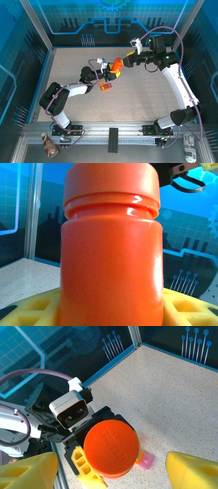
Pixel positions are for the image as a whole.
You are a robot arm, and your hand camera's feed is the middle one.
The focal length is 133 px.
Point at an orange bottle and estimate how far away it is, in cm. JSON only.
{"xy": [110, 265], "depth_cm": 4.8}
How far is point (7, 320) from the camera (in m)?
0.051
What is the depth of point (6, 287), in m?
0.466
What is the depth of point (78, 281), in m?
0.050
